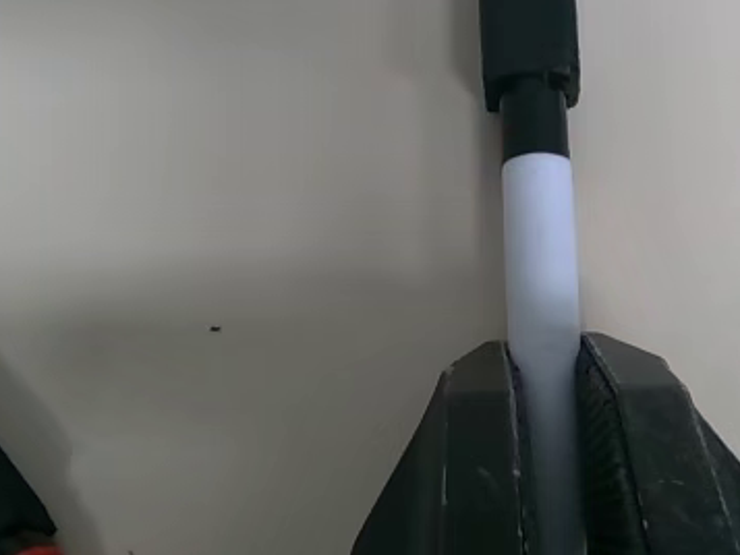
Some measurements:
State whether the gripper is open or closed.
The gripper is closed around a white, marker-like object.
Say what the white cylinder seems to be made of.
Smooth plastic, it seems.
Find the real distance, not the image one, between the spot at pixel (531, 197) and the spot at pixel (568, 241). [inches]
0.3 inches.
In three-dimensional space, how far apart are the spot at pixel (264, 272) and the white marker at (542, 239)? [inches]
1.4 inches.
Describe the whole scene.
Two dark gripper jaws hold a white, marker-like cylinder with a black end against a plain pale background. A small dark speck is on the pale surface, and part of a black and orange-red object shows in the bottom left corner.
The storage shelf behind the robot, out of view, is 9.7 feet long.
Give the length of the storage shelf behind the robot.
9.7 feet
